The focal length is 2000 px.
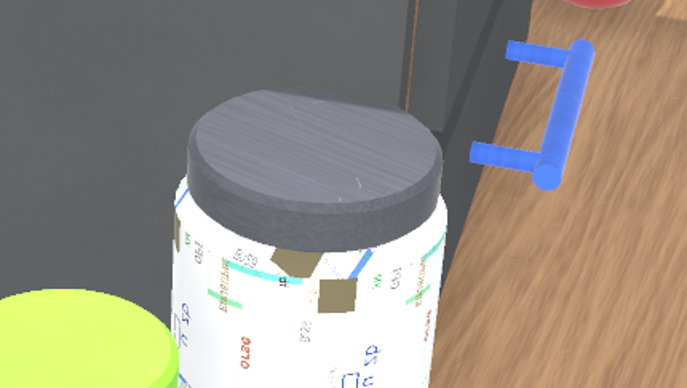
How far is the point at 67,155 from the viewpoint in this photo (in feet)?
2.134

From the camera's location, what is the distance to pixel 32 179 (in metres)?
0.658

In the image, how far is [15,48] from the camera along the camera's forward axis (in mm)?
635

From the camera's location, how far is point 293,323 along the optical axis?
52.6 centimetres

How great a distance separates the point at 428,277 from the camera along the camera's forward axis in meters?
0.541

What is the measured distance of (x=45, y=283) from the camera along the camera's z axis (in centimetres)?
67.7

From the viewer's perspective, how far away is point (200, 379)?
55.0 cm

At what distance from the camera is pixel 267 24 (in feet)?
2.007

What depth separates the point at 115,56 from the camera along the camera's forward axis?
62.9 cm
